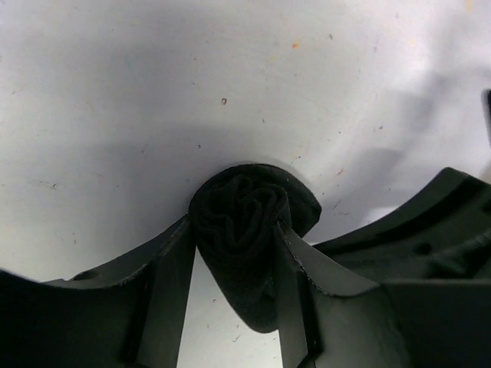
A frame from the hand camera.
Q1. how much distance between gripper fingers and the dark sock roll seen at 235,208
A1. 0.007 meters

